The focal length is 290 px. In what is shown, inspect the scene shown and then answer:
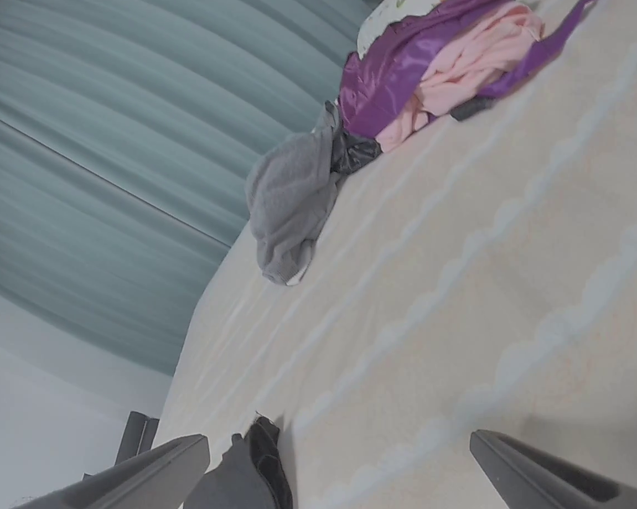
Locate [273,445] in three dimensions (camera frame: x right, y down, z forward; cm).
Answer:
(-4.2, 16.7, 21.9)

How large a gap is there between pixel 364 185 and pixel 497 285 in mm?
259

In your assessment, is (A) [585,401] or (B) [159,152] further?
(B) [159,152]

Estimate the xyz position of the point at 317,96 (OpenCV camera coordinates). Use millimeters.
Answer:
(-8, -794, 1374)

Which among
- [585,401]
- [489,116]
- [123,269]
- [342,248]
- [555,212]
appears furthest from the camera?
[123,269]

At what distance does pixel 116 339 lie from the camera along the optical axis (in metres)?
2.129

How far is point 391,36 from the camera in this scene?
302 mm

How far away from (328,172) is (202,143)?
1267 millimetres

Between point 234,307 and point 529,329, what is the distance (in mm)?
621

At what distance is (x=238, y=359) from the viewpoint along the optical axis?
1.464 feet

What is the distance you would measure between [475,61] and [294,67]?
131.9 centimetres

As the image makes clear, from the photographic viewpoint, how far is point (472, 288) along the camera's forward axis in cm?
15.2

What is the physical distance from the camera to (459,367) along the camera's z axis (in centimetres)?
13.2

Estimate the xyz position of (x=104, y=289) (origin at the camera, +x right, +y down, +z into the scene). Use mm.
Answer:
(-1603, 214, 1860)

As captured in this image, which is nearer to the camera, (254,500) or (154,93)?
(254,500)

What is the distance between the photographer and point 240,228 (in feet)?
5.587

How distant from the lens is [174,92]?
128.3 cm

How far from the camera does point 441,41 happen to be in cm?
25.1

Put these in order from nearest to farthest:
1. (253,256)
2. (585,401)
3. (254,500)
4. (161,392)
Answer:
(585,401) → (254,500) → (253,256) → (161,392)

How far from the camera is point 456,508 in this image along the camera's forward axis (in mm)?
88

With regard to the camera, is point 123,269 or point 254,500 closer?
point 254,500

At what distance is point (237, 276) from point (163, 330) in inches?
67.49

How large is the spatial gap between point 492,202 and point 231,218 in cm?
163.0
